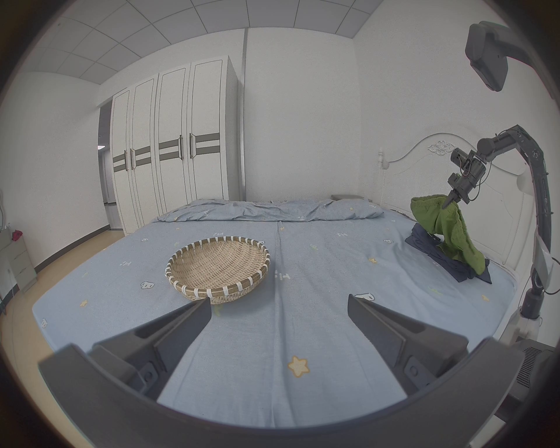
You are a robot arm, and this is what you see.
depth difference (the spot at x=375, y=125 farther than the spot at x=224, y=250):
85 centimeters
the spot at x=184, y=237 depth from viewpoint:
67 centimeters
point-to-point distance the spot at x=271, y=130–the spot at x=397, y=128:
137 centimeters
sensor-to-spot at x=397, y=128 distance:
101 centimeters
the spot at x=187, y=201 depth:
138 centimeters
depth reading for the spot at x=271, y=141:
171 centimeters
